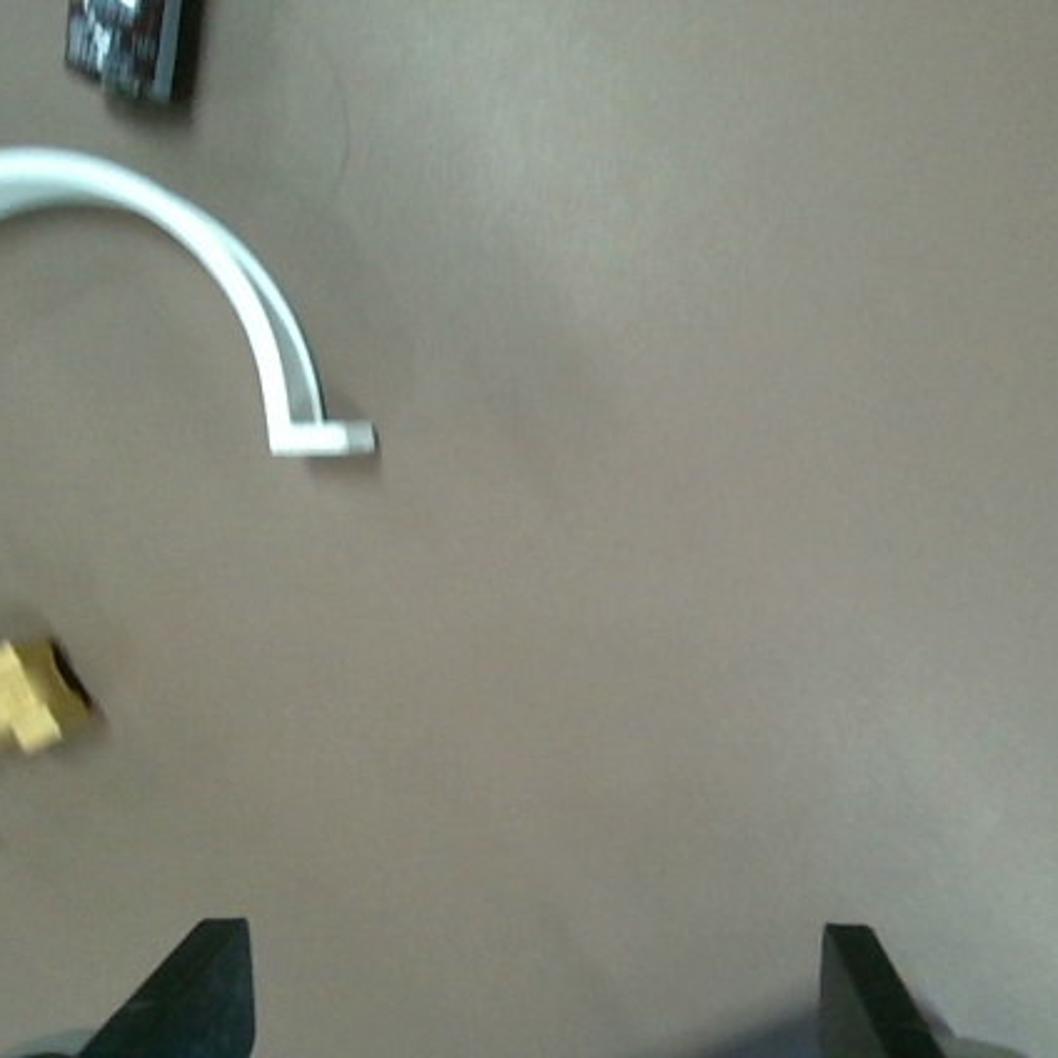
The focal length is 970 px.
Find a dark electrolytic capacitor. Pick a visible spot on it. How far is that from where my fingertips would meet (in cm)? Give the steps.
Where the fingertips would meet: at (536, 975), depth ≈ 16.4 cm
Dark electrolytic capacitor: at (135, 48), depth ≈ 28.3 cm
Forward = object depth - fingertip depth = 28.3 - 16.4 = 11.9 cm
Right of the fingertips ≈ -12.6 cm
Down from the fingertips ≈ -22.8 cm
Distance = √(forward² + right² + down²) = √(11.9² + (-12.6)² + (-22.8)²) = 28.6 cm
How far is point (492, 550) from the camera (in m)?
0.33
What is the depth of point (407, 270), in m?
0.31
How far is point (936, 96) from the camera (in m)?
0.29
